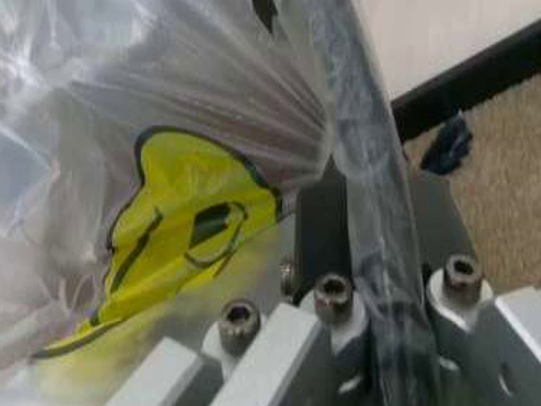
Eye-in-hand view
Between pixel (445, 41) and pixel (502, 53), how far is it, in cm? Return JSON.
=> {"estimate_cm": 6.2}
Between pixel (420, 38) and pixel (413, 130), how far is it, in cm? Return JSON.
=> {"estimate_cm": 9.2}
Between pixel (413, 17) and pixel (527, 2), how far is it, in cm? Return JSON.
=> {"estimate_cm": 11.3}
